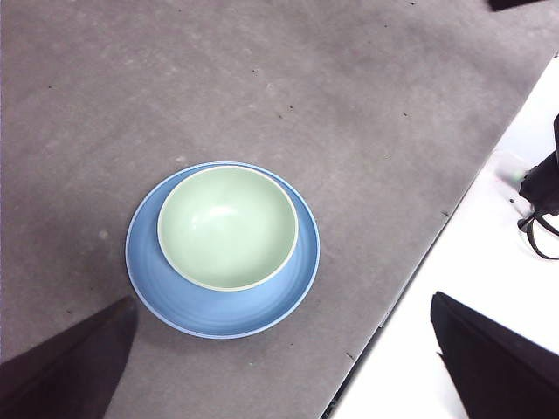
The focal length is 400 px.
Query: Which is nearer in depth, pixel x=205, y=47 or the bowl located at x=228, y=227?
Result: bowl located at x=228, y=227
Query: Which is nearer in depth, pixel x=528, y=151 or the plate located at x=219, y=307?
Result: plate located at x=219, y=307
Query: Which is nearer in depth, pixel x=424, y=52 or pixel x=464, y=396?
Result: pixel x=464, y=396
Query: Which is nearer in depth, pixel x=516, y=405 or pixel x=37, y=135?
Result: pixel x=516, y=405
